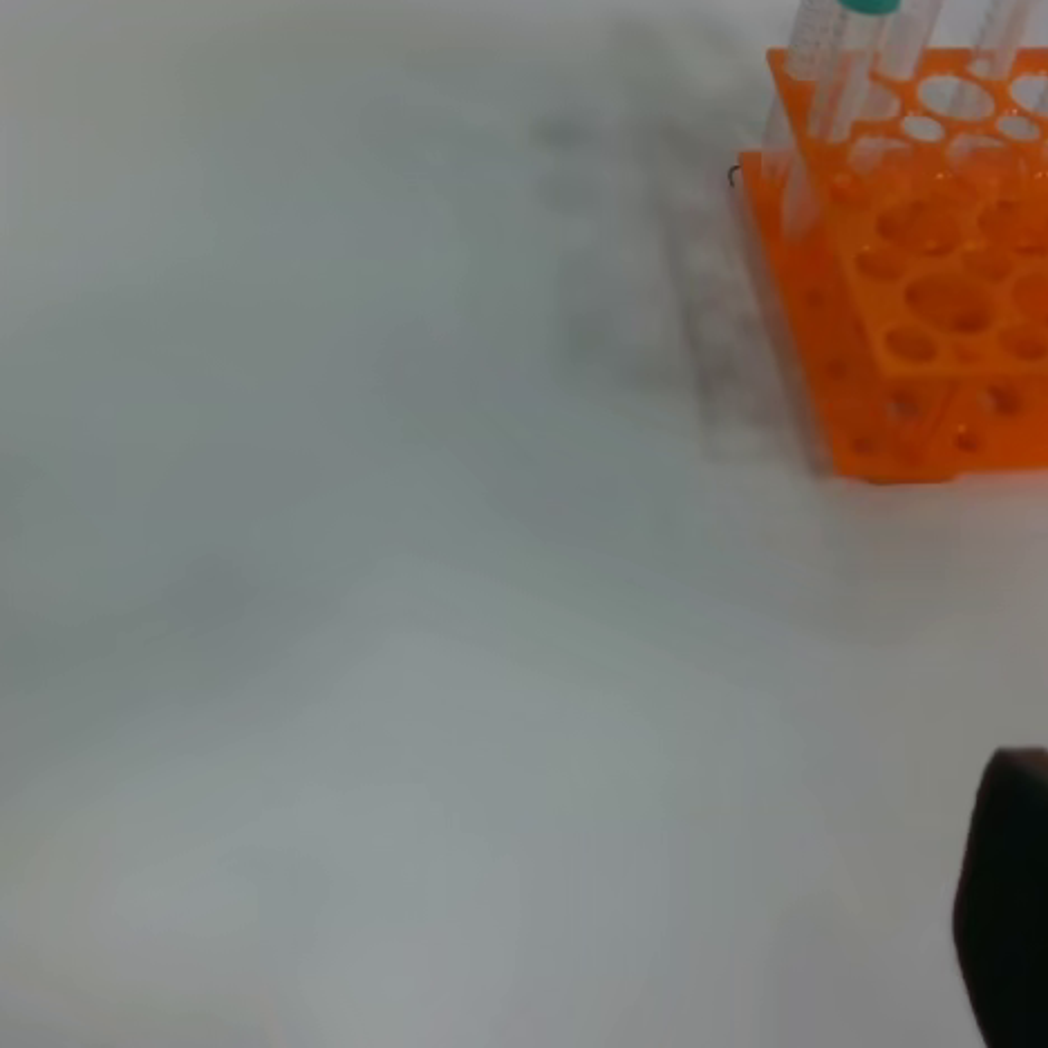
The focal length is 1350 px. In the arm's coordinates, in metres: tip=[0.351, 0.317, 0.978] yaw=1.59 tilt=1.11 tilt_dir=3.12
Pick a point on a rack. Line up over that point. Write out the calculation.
Rack: at (941, 285)
Spot straight below the gripper: below the image
Offset right in the image ≈ 0.171 m
Offset up in the image ≈ 0.267 m
Image right, in the arm's axes = (cos(yaw), sin(yaw)) = (cos(1.59), sin(1.59)) = (-0.019, 1.000)
Image up, in the arm's axes = (-sin(yaw), cos(yaw)) = (-1.000, -0.019)
Move = offset right · image right + offset up · image up = 0.171 · (-0.019, 1.000) + 0.267 · (-1.000, -0.019) = (-0.270, 0.166) m
Goal = tip + move = (0.351, 0.317) + (-0.270, 0.166) = (0.081, 0.483) m
Distance to move = √((-0.270)² + 0.166²) = 0.317 m
Lined up before the move (within 0.02 m)? 0.317 ≥ 0.02, so no
